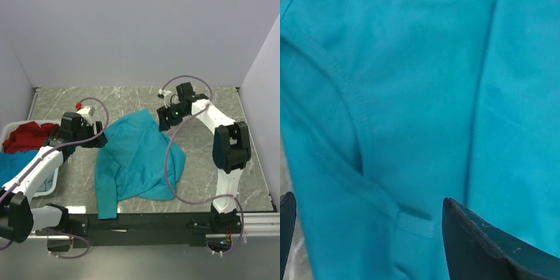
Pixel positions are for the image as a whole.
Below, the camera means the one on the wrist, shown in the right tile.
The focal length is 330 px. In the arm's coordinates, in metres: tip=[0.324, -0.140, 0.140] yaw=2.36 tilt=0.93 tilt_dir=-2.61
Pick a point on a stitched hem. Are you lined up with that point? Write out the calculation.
Stitched hem: pixel (324, 71)
Spot straight below the gripper: (326, 188)
Offset right in the image ≈ -0.002 m
Offset up in the image ≈ 0.092 m
Image right, in the arm's axes = (cos(yaw), sin(yaw)) = (cos(2.36), sin(2.36)) = (-0.710, 0.704)
Image up, in the arm's axes = (-sin(yaw), cos(yaw)) = (-0.704, -0.710)
Move = offset right * image right + offset up * image up = -0.002 * (-0.710, 0.704) + 0.092 * (-0.704, -0.710) = (-0.063, -0.067) m
Goal = tip + move = (0.324, -0.140) + (-0.063, -0.067) = (0.261, -0.207) m
Length of the move = sqrt((-0.063)^2 + (-0.067)^2) = 0.092 m
Lined up (within 0.02 m)? 0.092 >= 0.02, so no
